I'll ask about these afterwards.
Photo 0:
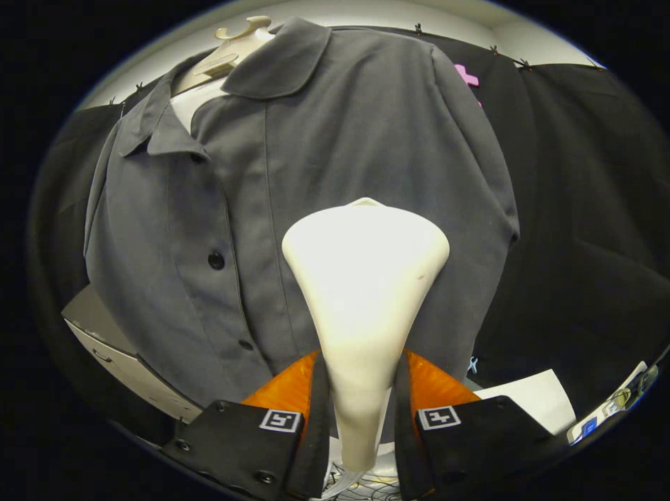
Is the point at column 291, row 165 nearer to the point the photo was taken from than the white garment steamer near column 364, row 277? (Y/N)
N
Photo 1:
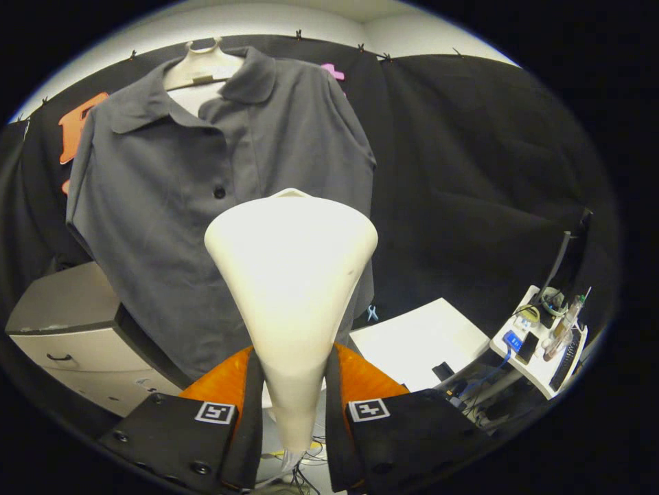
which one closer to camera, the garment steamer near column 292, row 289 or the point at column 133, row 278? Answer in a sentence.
I'd say the garment steamer near column 292, row 289.
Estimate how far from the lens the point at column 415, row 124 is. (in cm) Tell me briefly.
Roughly 96.1cm from the viewpoint.
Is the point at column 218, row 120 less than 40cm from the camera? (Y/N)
Y
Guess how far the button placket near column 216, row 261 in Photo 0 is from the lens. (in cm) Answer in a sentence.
I'd say 18.0cm.
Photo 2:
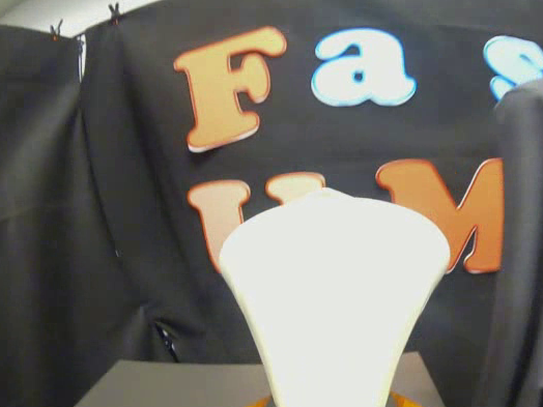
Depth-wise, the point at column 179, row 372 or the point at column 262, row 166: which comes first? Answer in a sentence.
The point at column 179, row 372 is nearer the lens.
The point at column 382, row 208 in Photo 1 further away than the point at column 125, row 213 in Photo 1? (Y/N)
Y
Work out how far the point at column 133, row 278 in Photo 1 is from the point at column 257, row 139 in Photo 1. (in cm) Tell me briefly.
approx 28.0cm
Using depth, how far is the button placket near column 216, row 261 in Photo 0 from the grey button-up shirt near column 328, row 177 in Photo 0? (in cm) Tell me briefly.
Looks like 11.9cm.
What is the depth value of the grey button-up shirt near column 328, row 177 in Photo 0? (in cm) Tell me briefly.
Depth: 15.9cm.
